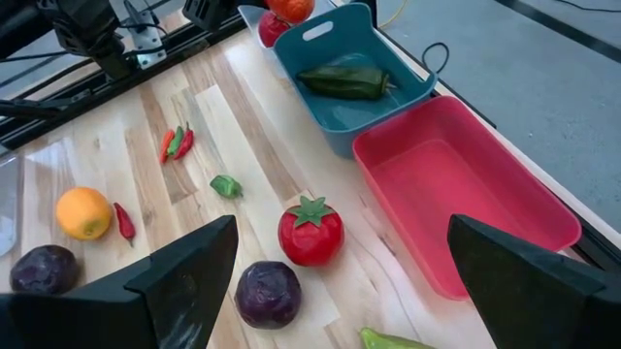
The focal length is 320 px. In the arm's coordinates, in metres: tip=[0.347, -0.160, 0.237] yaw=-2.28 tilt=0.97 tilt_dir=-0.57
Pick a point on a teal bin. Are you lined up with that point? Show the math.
Teal bin: pixel (335, 39)
Where the gripper would land if it went straight down: (374, 331)
Error right in the picture ≈ -0.018 m
Error up in the picture ≈ 0.383 m
Picture right, in the arm's axes = (cos(yaw), sin(yaw)) = (cos(-2.28), sin(-2.28)) = (-0.651, -0.759)
Picture up, in the arm's axes = (-sin(yaw), cos(yaw)) = (0.759, -0.651)
Move = error right × picture right + error up × picture up = -0.018 × (-0.651, -0.759) + 0.383 × (0.759, -0.651) = (0.302, -0.236) m
Target = tip + move = (0.347, -0.160) + (0.302, -0.236) = (0.649, -0.396) m
Length of the move = √(0.302² + (-0.236)²) = 0.383 m
Lined up (within 0.02 m)? 0.383 ≥ 0.02, so no
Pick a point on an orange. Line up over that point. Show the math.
Orange: pixel (82, 206)
Where the gripper would land if it went straight down: (374, 331)
Error right in the picture ≈ -0.349 m
Error up in the picture ≈ 0.142 m
Picture right, in the arm's axes = (cos(yaw), sin(yaw)) = (cos(-2.28), sin(-2.28)) = (-0.651, -0.759)
Picture up, in the arm's axes = (-sin(yaw), cos(yaw)) = (0.759, -0.651)
Move = error right × picture right + error up × picture up = -0.349 × (-0.651, -0.759) + 0.142 × (0.759, -0.651) = (0.335, 0.172) m
Target = tip + move = (0.347, -0.160) + (0.335, 0.172) = (0.682, 0.012) m
Length of the move = √(0.335² + 0.172²) = 0.377 m
Already lined up (within 0.02 m)? 0.377 ≥ 0.02, so no
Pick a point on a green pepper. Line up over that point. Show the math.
Green pepper: pixel (345, 82)
Where the gripper would land if it went straight down: (374, 331)
Error right in the picture ≈ -0.008 m
Error up in the picture ≈ 0.303 m
Picture right, in the arm's axes = (cos(yaw), sin(yaw)) = (cos(-2.28), sin(-2.28)) = (-0.651, -0.759)
Picture up, in the arm's axes = (-sin(yaw), cos(yaw)) = (0.759, -0.651)
Move = error right × picture right + error up × picture up = -0.008 × (-0.651, -0.759) + 0.303 × (0.759, -0.651) = (0.235, -0.191) m
Target = tip + move = (0.347, -0.160) + (0.235, -0.191) = (0.582, -0.351) m
Length of the move = √(0.235² + (-0.191)²) = 0.303 m
Already lined up (within 0.02 m)? 0.303 ≥ 0.02, so no
